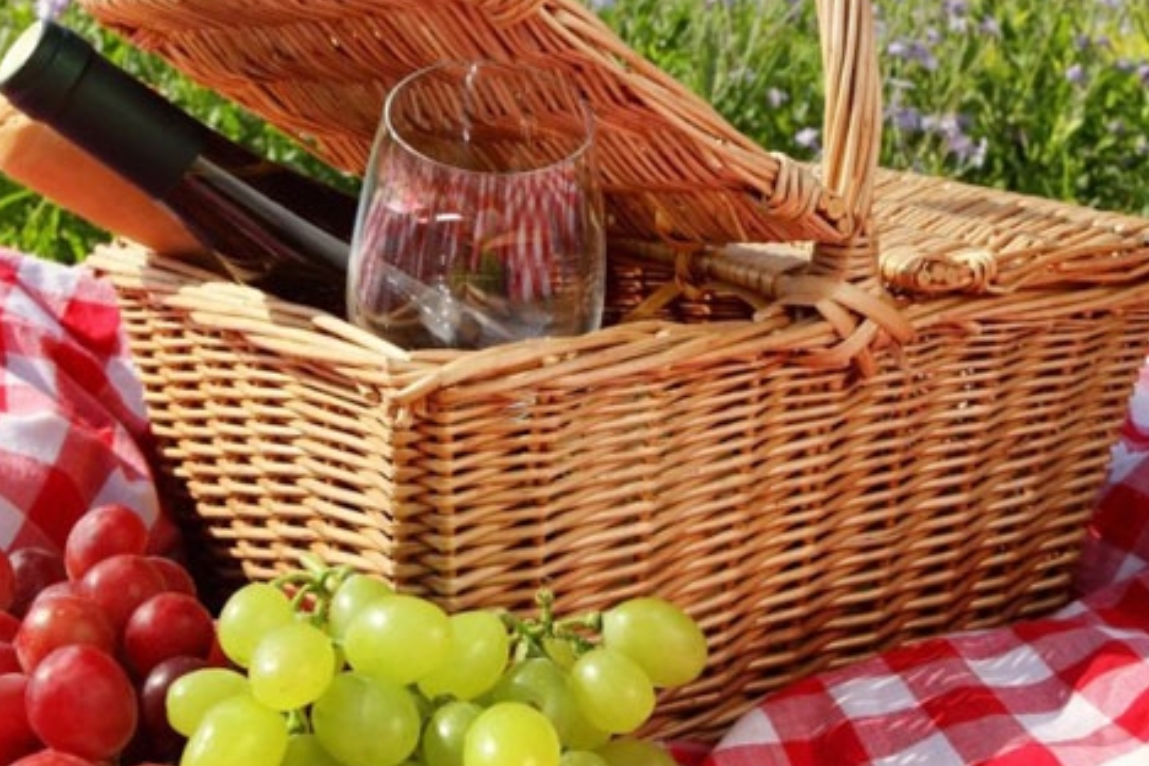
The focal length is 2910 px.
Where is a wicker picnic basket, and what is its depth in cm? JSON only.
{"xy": [718, 354], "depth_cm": 97.8}
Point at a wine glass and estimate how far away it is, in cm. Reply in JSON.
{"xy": [479, 212], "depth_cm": 94.9}
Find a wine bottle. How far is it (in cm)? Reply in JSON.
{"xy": [187, 168], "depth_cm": 101.2}
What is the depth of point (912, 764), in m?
1.000
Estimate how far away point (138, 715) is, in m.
0.919
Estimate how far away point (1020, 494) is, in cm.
114.2
